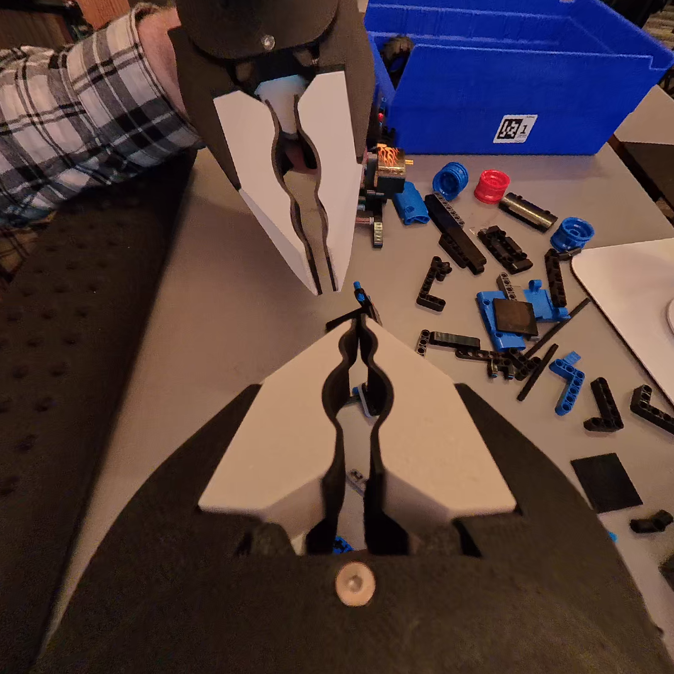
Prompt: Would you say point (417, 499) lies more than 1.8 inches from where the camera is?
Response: yep

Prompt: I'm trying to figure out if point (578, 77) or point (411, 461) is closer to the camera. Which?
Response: That would be point (411, 461).

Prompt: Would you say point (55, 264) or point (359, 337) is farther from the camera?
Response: It would be point (55, 264).

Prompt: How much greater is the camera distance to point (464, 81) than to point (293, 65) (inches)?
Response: 6.3 inches farther.

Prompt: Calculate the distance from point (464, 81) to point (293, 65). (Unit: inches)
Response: The distance is about 9.7 inches.

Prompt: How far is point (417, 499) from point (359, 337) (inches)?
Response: Around 2.8 inches.

